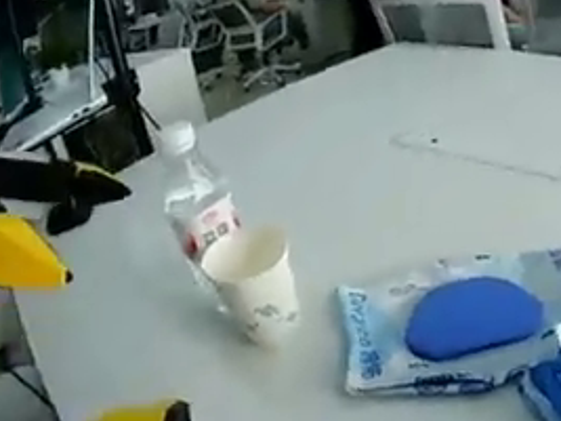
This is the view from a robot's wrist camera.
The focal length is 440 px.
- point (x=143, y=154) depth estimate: 43.1 inches
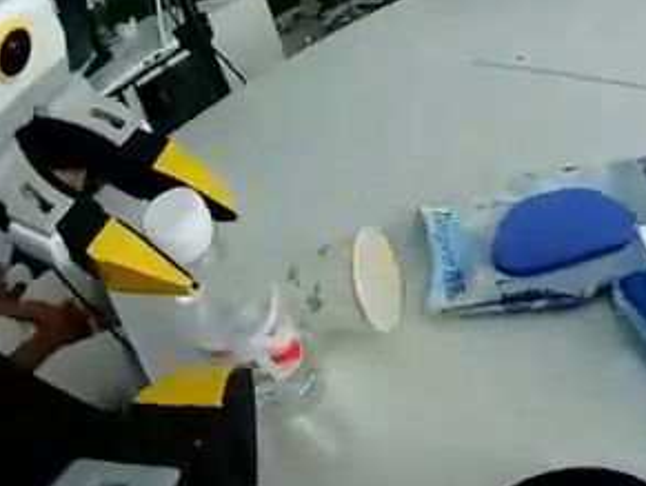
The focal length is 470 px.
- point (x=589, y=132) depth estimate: 16.7 inches
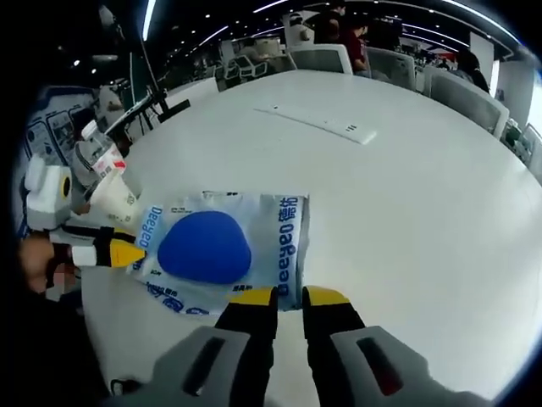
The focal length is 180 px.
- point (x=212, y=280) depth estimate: 5.7 inches
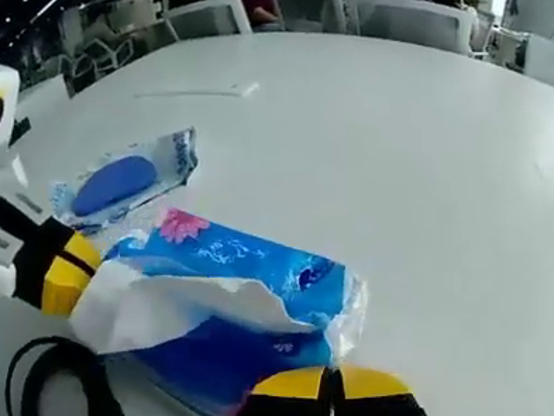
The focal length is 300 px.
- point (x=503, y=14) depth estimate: 110.2 inches
